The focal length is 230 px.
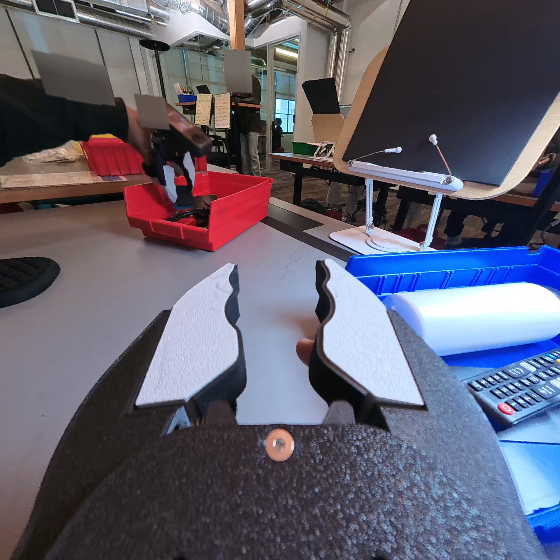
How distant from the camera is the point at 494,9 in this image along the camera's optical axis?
343 mm

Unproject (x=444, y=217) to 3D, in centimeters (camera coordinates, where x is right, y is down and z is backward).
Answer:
(210.6, -80.2, -299.9)

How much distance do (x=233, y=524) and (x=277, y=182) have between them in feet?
17.14

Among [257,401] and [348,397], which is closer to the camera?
[348,397]

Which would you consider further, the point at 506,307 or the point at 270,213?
the point at 270,213

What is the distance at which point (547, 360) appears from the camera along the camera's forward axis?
24.1 centimetres

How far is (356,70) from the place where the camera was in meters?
4.33

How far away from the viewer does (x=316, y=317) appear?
32.4 cm

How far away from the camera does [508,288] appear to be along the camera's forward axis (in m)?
0.27

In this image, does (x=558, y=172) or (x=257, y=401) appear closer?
(x=257, y=401)

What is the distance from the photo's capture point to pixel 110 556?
0.120 ft

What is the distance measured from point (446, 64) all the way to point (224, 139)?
3.97 metres

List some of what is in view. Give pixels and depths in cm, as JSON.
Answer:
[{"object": "block", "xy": [185, 195], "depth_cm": 55.5}, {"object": "red bin", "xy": [236, 209], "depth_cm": 49.8}, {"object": "blue bin", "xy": [454, 272], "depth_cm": 29.4}, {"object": "remote", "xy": [521, 388], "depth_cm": 21.1}, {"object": "white roll", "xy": [472, 315], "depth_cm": 23.6}, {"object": "grey table", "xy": [106, 303], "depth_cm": 32.9}]

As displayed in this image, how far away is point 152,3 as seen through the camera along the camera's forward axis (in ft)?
14.80

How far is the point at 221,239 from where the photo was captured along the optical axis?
1.589 ft

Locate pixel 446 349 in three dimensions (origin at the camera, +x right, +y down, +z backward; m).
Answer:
(0.167, 0.070, -0.235)

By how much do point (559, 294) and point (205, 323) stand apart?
0.39 meters

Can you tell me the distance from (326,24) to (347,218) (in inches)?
149.97
